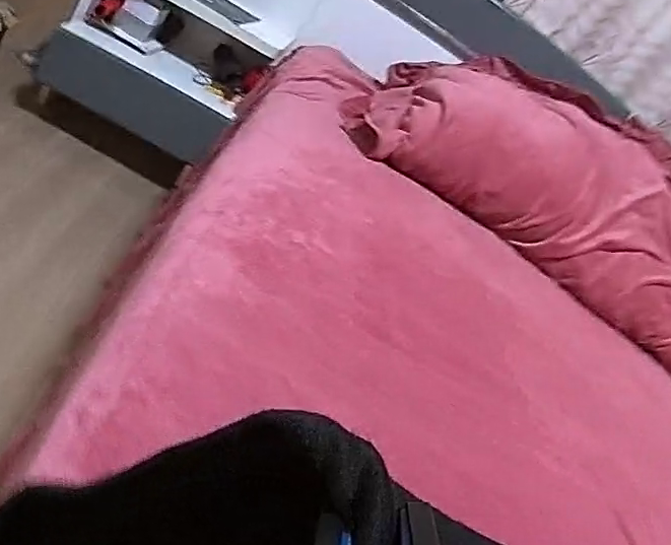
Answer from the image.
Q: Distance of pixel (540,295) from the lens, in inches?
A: Estimated at 40.2 inches.
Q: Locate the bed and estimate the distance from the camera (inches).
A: (389,312), 25.0 inches
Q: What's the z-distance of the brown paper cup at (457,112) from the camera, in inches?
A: This photo doesn't show any brown paper cup.
